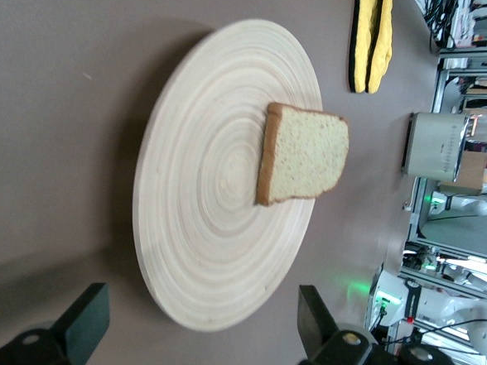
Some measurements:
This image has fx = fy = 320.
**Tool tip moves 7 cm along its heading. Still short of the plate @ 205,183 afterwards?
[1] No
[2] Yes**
[2]

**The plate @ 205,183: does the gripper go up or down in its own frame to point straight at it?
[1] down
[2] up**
[2]

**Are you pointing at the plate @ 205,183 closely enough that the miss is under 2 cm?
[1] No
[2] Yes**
[1]

